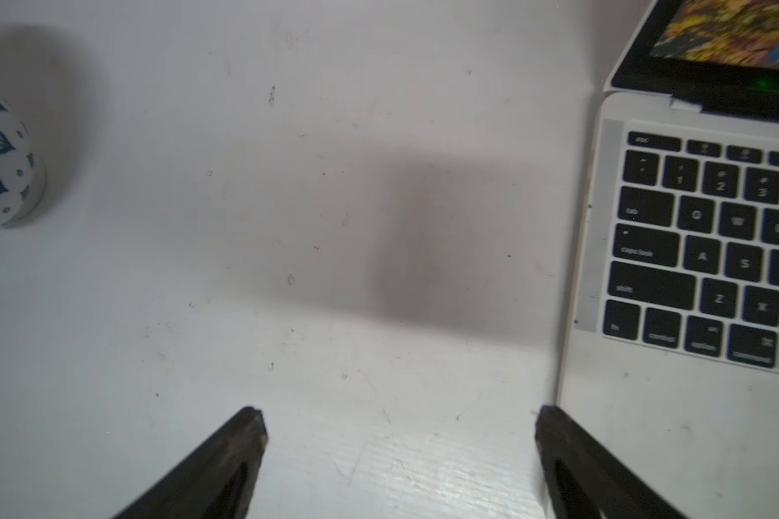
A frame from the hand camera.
<question>Compute the distance from the fingertips to the laptop at 690,377. Answer in inches.</question>
<answer>6.0 inches</answer>
